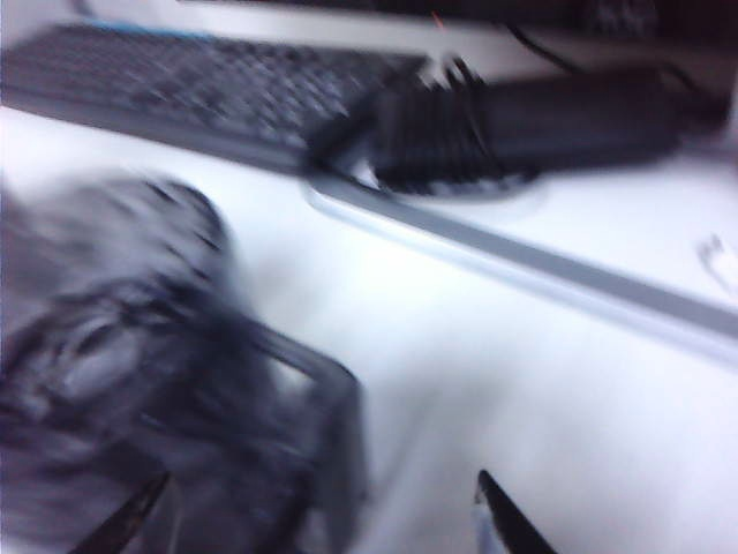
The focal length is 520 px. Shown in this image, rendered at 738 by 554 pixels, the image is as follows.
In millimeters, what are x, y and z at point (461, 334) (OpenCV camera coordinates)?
(34, 23, 207)

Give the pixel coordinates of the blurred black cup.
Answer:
(128, 359)

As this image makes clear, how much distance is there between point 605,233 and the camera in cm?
23.5

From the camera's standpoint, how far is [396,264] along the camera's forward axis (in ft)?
0.80

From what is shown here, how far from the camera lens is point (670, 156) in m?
0.25

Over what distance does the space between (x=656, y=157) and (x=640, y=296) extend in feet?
0.29

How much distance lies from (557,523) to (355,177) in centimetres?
19.8

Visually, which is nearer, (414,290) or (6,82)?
(414,290)

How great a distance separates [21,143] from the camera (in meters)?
0.42

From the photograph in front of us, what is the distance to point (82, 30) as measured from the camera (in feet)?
1.76

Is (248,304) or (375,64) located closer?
(248,304)

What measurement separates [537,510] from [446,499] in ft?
0.09

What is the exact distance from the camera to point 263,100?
0.35 meters

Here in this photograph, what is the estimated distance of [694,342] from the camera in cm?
18.7

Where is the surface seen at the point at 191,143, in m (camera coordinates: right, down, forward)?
(-0.117, -0.083, 0.334)

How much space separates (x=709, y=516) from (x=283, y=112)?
0.951 ft

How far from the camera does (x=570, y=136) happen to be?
0.830 ft

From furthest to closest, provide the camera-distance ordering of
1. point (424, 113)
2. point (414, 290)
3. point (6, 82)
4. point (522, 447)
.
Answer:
point (6, 82) → point (424, 113) → point (414, 290) → point (522, 447)
